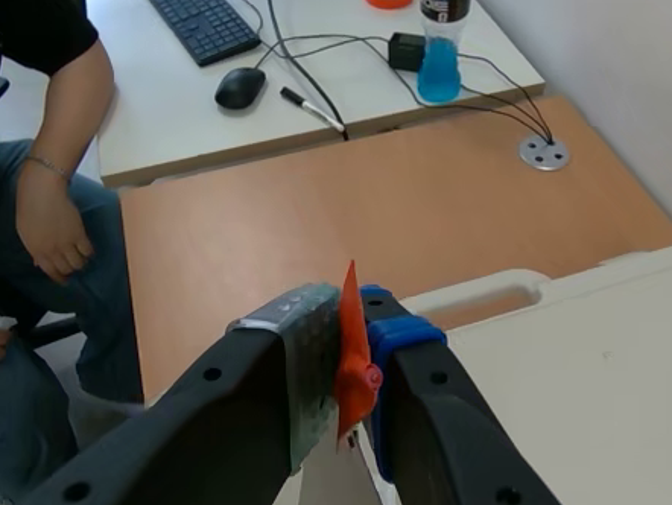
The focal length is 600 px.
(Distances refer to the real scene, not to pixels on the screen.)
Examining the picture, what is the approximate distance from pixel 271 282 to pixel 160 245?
0.160m

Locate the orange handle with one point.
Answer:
(351, 346)

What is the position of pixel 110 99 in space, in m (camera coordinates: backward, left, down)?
(-0.963, 0.341, -0.231)

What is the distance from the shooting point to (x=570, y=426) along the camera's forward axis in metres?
0.370

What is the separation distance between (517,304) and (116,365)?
1013mm

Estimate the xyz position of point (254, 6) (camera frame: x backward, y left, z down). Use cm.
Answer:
(-113.1, 14.4, -44.5)

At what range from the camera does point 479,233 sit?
2.525 feet

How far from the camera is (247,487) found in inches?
3.66

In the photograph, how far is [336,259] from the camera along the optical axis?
0.760 metres

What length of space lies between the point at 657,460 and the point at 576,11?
71.7cm

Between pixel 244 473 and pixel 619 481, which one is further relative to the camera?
pixel 619 481

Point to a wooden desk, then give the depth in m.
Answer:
(408, 213), 0.800 m

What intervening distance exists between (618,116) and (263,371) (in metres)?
0.864

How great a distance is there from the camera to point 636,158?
80.3 cm

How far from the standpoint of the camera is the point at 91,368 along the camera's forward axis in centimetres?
125.7

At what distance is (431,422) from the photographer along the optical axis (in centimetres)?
7.8

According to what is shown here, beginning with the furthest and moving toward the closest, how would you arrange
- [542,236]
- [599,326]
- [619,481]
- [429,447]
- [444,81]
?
[444,81] → [542,236] → [599,326] → [619,481] → [429,447]

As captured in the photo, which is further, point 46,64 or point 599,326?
point 46,64

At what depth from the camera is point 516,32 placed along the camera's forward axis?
3.419 ft
